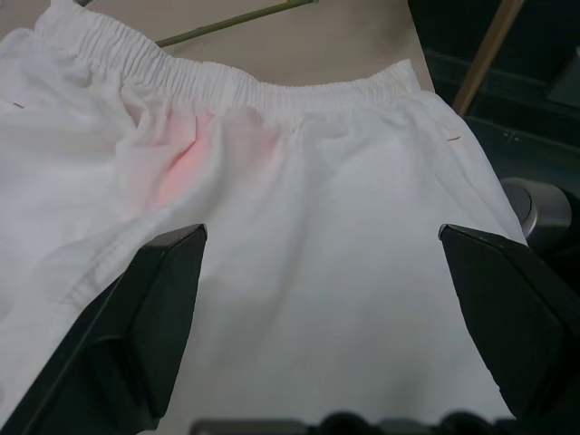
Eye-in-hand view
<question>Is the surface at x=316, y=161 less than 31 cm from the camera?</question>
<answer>Yes</answer>
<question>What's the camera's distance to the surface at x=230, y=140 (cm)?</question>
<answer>20.4 cm</answer>
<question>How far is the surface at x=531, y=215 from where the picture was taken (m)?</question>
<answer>0.322 m</answer>
